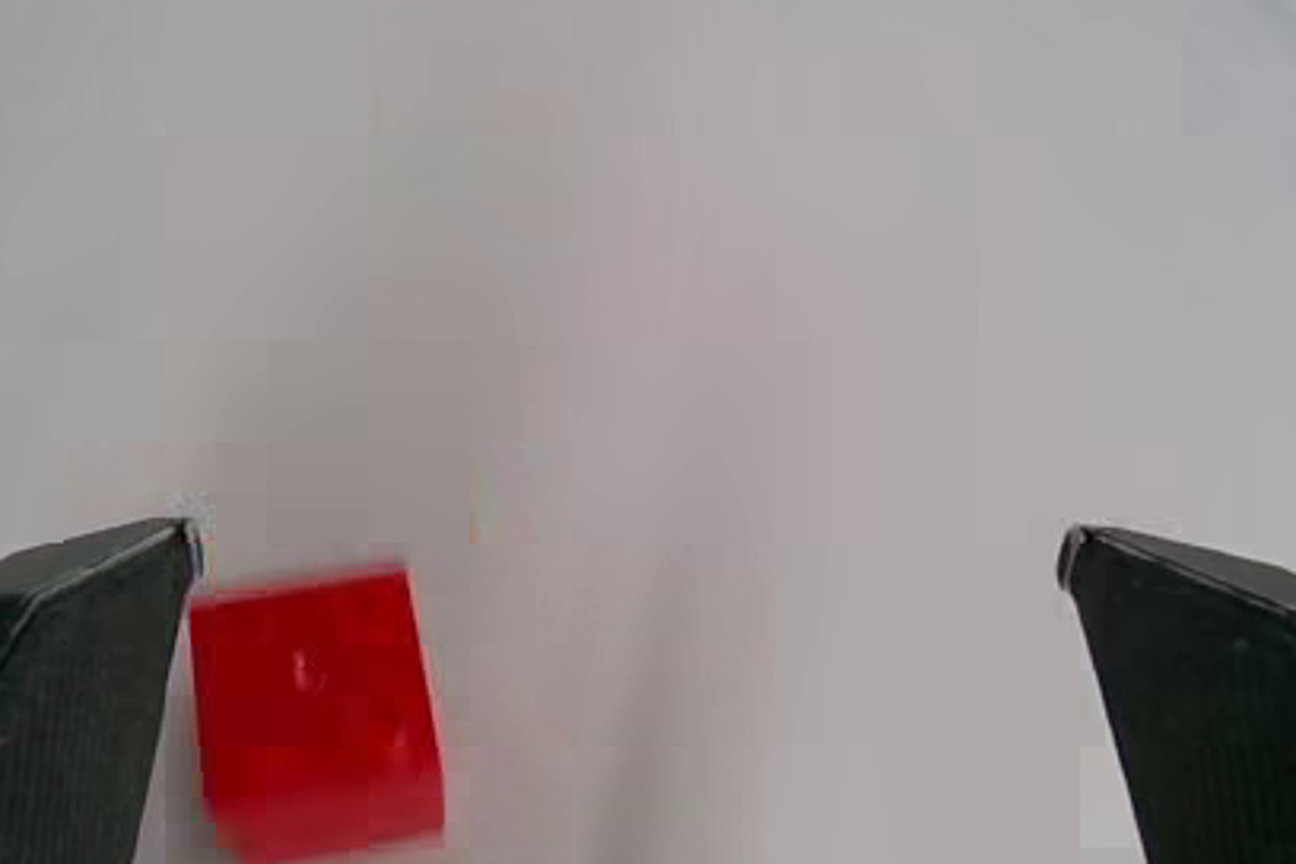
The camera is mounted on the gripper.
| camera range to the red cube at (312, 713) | 16 cm |
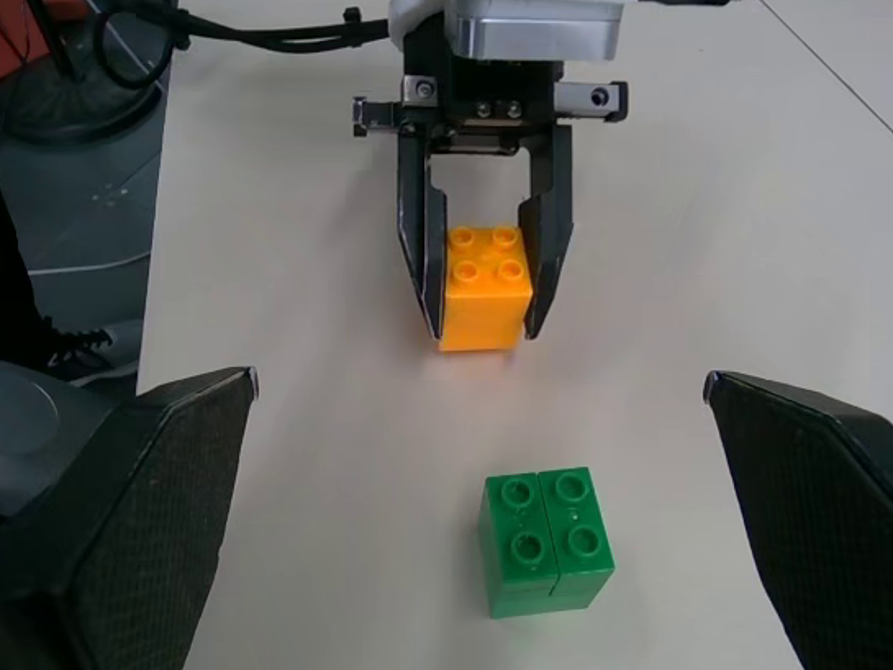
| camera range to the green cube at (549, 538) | 17 cm |
